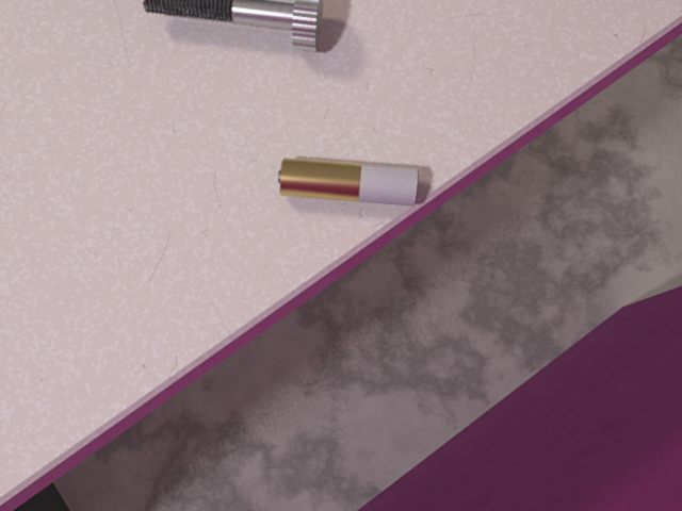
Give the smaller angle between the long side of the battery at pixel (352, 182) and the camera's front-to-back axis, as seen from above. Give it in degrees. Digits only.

85

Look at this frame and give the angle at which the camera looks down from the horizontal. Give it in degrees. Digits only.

77

